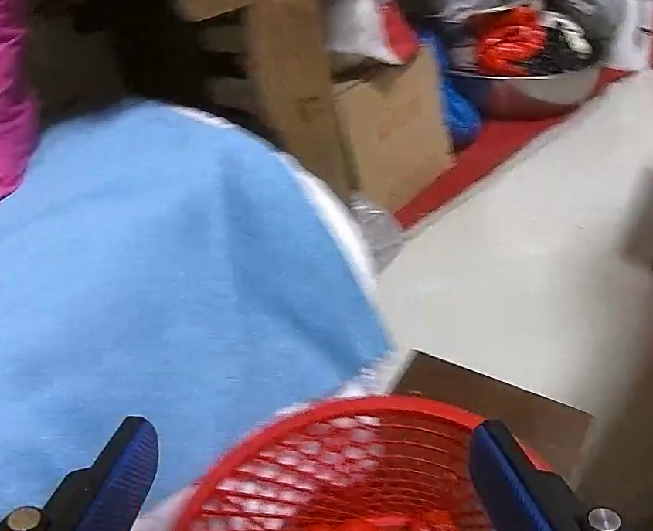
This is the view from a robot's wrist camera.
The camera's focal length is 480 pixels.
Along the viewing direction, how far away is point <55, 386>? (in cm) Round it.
26 centimetres.
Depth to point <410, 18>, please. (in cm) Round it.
100 centimetres.
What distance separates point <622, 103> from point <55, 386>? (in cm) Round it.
154 centimetres.
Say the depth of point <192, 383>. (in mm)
275 millimetres.
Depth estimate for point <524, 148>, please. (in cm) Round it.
110 centimetres.
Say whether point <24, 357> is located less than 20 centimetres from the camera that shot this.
No.
